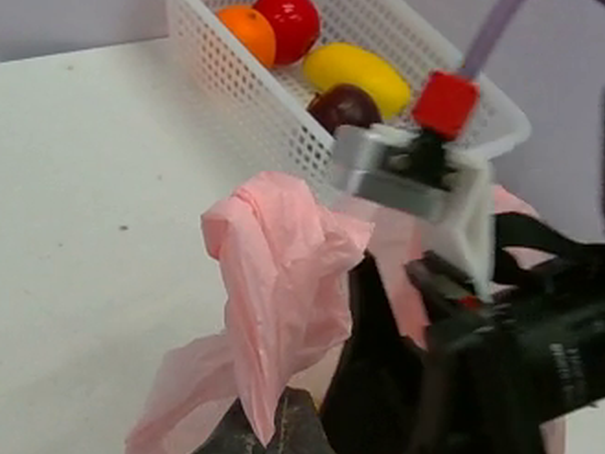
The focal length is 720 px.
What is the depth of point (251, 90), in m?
0.64
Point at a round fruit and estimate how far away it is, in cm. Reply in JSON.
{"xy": [284, 4], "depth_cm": 75.0}
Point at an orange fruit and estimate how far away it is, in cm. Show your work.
Pixel: (258, 32)
Edge pixels: (231, 8), (275, 52)
Size in pixels = sqrt((275 - 231)^2 + (52 - 8)^2) = 62 px
Physical size: about 6.0 cm
Distance = focal length * physical size / size in pixels = 720 * 6.0 / 62 = 69.7 cm
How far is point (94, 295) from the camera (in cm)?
54.4
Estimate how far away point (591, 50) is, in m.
0.70
